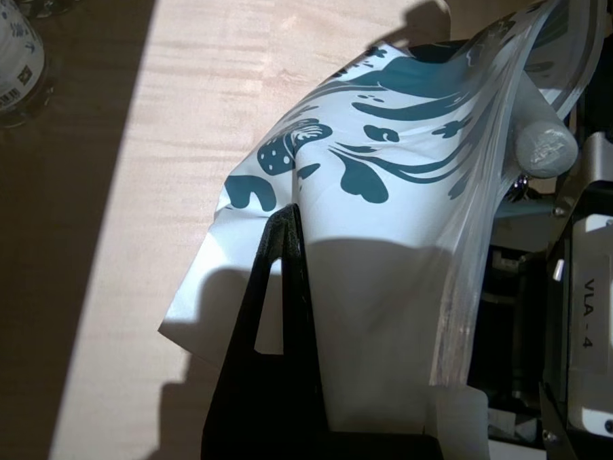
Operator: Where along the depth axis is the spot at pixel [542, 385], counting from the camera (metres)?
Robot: 0.456 m.
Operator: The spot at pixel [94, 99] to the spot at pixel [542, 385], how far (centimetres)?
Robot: 47.5 cm.
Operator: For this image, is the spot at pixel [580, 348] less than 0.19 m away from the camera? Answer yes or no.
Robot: No.
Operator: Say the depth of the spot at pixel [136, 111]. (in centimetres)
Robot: 27.3 cm.
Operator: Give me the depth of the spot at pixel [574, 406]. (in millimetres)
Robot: 409 mm.
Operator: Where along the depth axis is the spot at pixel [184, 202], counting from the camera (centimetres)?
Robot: 26.2 cm.
